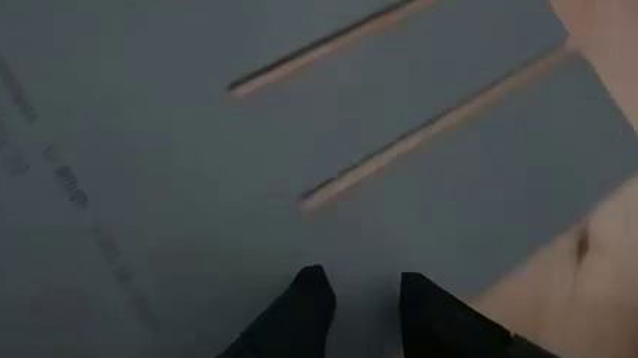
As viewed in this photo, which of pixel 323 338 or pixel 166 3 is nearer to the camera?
pixel 323 338

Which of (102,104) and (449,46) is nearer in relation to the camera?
(102,104)

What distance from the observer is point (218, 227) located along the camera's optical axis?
0.357 feet

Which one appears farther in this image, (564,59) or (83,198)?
(564,59)

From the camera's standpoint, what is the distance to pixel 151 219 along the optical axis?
4.16 inches

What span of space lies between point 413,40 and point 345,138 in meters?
0.04

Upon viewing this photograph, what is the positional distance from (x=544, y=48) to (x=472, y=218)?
5.7 centimetres

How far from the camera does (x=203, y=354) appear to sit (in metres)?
0.10

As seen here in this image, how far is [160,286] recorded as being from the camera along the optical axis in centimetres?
10.3

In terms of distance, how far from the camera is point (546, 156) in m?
0.14

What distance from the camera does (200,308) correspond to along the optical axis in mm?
104

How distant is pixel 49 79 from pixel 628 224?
155 millimetres

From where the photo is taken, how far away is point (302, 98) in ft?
0.40

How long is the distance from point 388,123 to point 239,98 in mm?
39

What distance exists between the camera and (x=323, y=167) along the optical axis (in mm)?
118

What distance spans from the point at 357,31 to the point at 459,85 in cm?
3.1

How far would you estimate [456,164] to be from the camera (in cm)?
12.8

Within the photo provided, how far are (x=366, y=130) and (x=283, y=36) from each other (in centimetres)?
3.2

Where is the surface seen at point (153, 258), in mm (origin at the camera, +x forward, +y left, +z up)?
(104, 36, -17)

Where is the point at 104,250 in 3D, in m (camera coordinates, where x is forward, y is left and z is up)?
(0.102, 0.046, -0.015)

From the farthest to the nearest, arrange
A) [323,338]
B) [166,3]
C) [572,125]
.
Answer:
[572,125] > [166,3] > [323,338]

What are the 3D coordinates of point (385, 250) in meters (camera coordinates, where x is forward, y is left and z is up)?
(0.117, -0.016, -0.018)

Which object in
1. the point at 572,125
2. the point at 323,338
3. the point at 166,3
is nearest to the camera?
the point at 323,338
